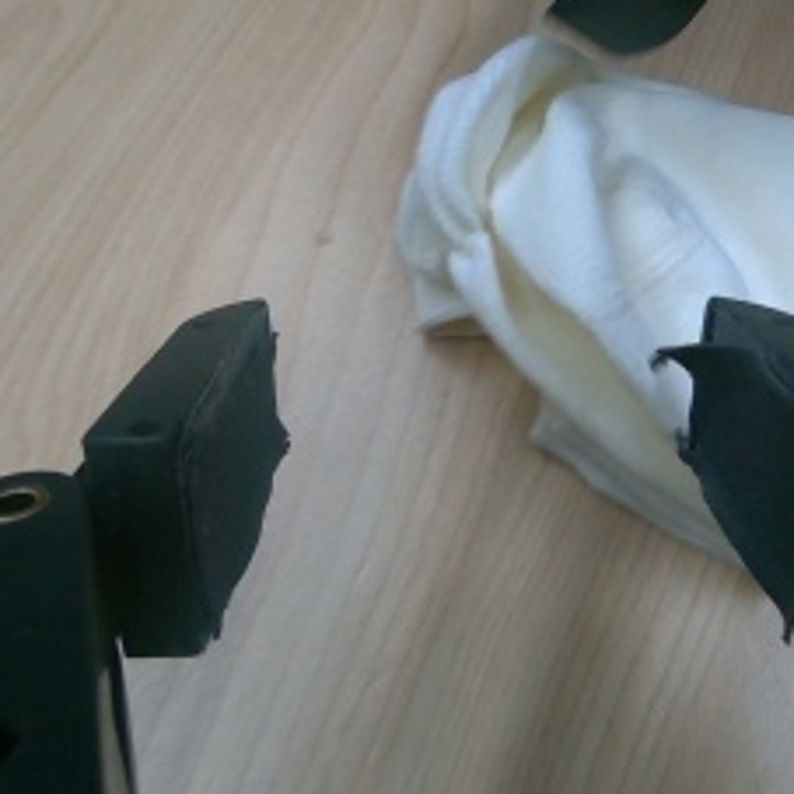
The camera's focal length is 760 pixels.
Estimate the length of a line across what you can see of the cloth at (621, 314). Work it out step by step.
Real size ≈ 6.8 cm
Opposite edges: (573, 468), (692, 91)
Size in the image = √((692 − 573)² + (468 − 91)²) = 395 px
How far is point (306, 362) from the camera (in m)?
0.161
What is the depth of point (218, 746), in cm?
12.9
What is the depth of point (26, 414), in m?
0.164
